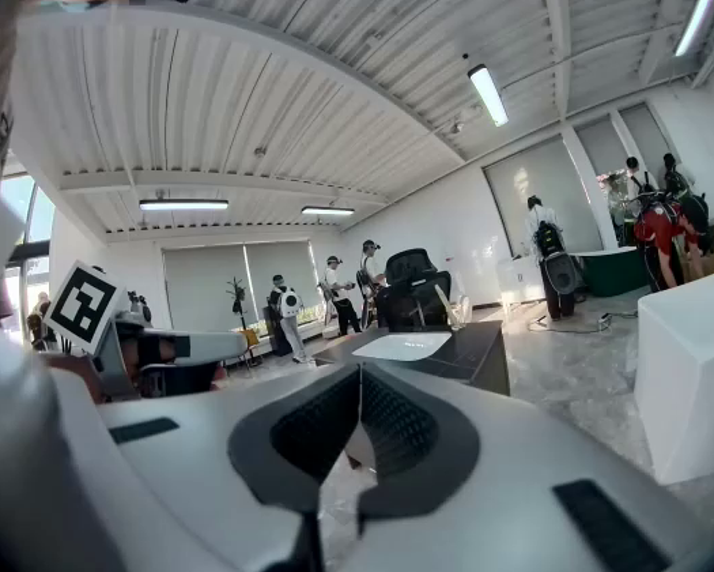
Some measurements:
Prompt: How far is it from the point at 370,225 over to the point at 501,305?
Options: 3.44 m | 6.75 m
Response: 3.44 m

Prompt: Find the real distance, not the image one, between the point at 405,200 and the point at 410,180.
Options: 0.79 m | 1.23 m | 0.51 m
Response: 0.51 m

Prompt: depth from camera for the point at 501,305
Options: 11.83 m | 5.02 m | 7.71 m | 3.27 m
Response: 3.27 m

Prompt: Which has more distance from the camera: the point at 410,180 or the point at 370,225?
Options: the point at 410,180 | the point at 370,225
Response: the point at 370,225

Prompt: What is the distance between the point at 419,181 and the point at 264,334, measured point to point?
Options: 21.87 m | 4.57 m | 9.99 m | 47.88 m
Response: 4.57 m

